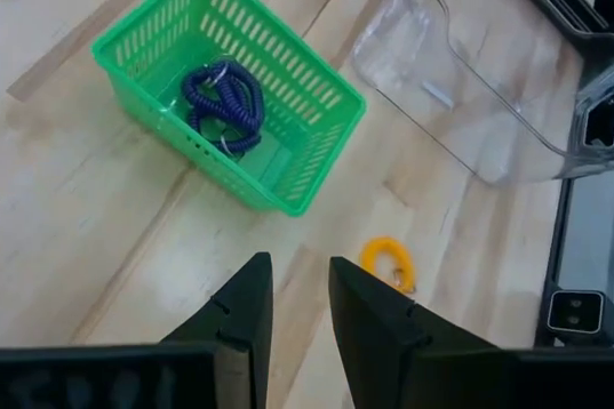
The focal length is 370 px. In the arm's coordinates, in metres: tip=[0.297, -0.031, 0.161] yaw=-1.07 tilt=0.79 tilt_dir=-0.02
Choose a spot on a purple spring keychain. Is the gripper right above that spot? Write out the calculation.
Purple spring keychain: at (222, 99)
Where the gripper would land: (173, 303)
Gap right in the image ~ 0.015 m
Gap up in the image ~ 0.146 m
Image right, in the arm's axes = (cos(yaw), sin(yaw)) = (cos(-1.07), sin(-1.07)) = (0.480, -0.877)
Image up, in the arm's axes = (-sin(yaw), cos(yaw)) = (0.877, 0.480)
Move = gap right * image right + gap up * image up = 0.015 * (0.480, -0.877) + 0.146 * (0.877, 0.480) = (0.135, 0.057) m
Target = tip + move = (0.297, -0.031) + (0.135, 0.057) = (0.432, 0.026) m
Length of the move = sqrt(0.135**2 + 0.057**2) = 0.147 m
Lined up (within 0.02 m)? 0.147 >= 0.02, so no
